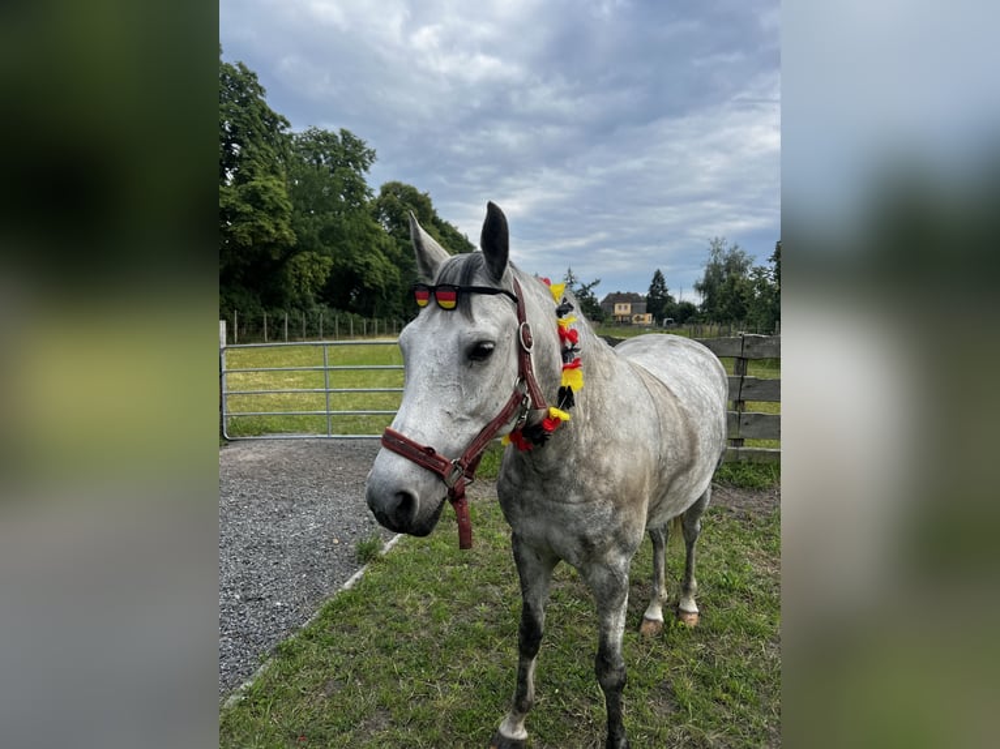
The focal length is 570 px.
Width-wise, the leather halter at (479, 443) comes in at 18 cm.
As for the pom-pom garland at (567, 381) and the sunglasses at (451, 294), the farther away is the pom-pom garland.
